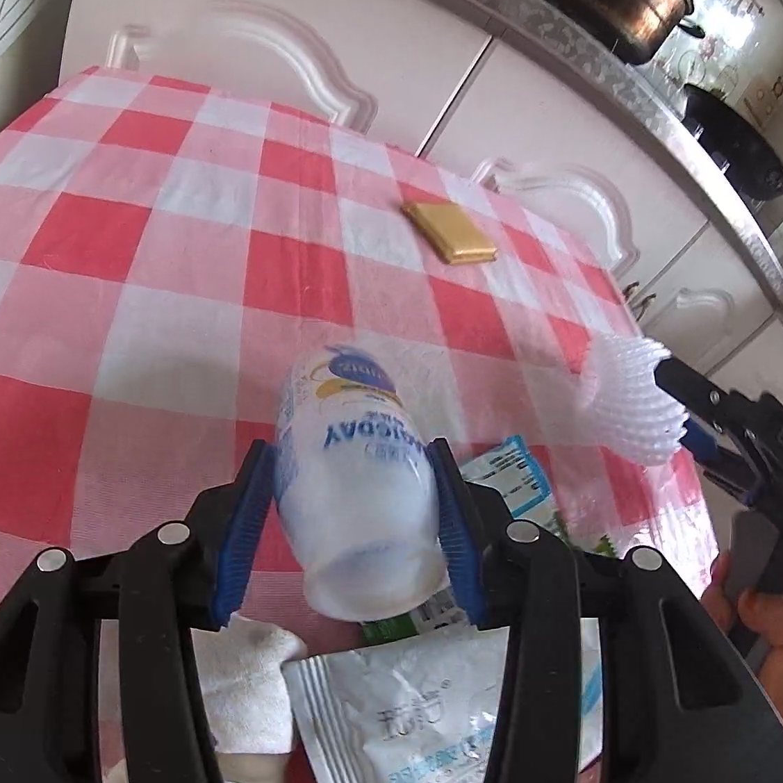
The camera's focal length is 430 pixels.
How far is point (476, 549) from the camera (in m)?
0.069
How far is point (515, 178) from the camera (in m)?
0.422
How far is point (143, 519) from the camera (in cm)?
11.9
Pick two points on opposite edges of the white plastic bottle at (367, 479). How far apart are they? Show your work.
Physical span ≈ 3.6 cm
Edges: (278, 504), (429, 462)
Span in the image = √((429 - 278)² + (504 - 462)²) = 157 px
